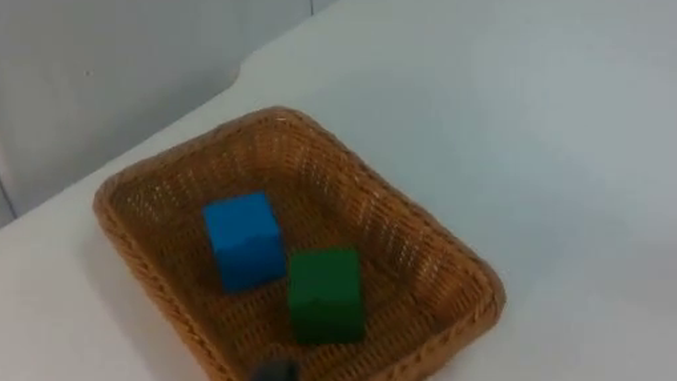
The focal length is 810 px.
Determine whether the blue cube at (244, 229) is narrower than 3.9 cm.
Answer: no
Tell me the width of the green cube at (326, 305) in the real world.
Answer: 5.0 cm
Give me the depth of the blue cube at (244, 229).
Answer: 60.4 cm
